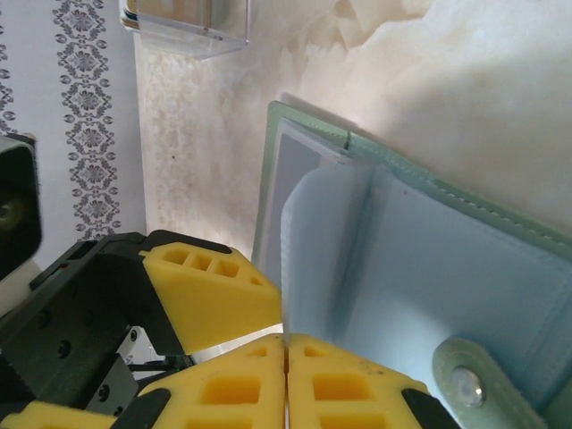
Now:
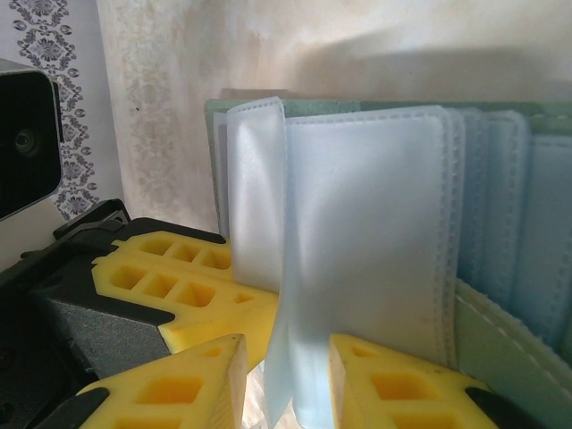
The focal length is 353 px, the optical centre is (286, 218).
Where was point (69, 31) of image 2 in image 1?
[107, 84]
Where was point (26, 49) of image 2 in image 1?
[68, 100]
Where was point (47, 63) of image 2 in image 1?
[86, 111]
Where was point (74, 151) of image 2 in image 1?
[103, 191]
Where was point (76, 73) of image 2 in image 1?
[110, 120]
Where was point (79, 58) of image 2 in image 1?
[114, 107]
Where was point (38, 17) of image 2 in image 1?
[82, 72]
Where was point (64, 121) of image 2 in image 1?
[96, 164]
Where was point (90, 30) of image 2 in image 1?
[126, 83]
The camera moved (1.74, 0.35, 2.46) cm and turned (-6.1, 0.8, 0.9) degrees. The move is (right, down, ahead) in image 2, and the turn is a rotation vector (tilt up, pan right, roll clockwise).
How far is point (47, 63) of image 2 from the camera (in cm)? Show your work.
Match in image 1: (86, 111)
Lens distortion: small
Corrected for the turn = (86, 111) rotated by (6.1, -0.8, -0.9) degrees = (69, 71)
Shift in x = 69 − 47 = 22 px
Pixels from centre = 69 − 286 = -217 px
Depth = (focal length × move right − pixels from centre × move ahead) ÷ shift = (353 × 1.74 − (-217) × 2.46) ÷ 22 = (614.22 − (-533.82)) ÷ 22 = 1148.04 ÷ 22 = 52.2 cm
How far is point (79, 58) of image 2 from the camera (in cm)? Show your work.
Match in image 1: (114, 107)
Lens distortion: small
Corrected for the turn = (114, 107) rotated by (6.1, -0.8, -0.9) degrees = (99, 66)
Shift in x = 99 − 79 = 20 px
Pixels from centre = 99 − 286 = -187 px
Depth = (focal length × move right − pixels from centre × move ahead) ÷ shift = (353 × 1.74 − (-187) × 2.46) ÷ 20 = (614.22 − (-460.02)) ÷ 20 = 1074.24 ÷ 20 = 53.7 cm
